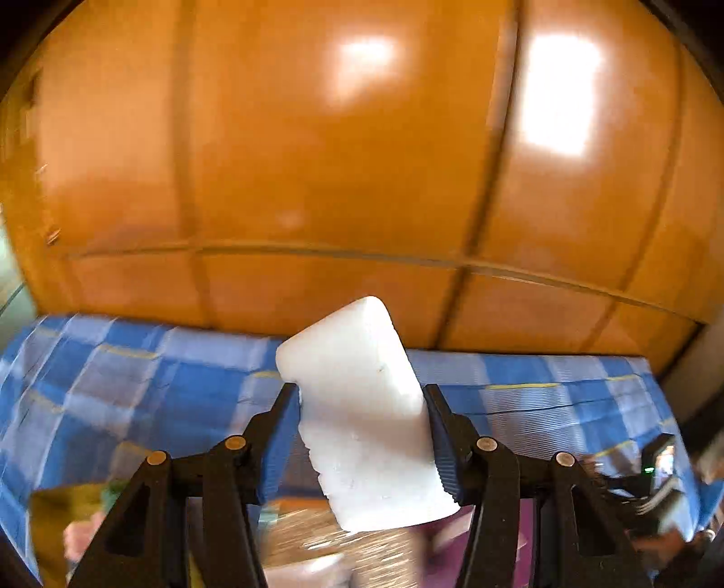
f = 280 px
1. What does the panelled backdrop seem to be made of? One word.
Wood
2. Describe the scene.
A black two-fingered gripper holds a pale, rounded object in front of a surface covered with a checked cloth. Behind it is a glossy orange-brown panelled backdrop with bright reflections. Several blurry items sit along the bottom of the view.
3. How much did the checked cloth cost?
The photo doesn't show what the cloth cost, so I can't tell.
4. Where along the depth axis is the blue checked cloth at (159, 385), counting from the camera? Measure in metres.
0.322 meters
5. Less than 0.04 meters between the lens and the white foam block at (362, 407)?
no
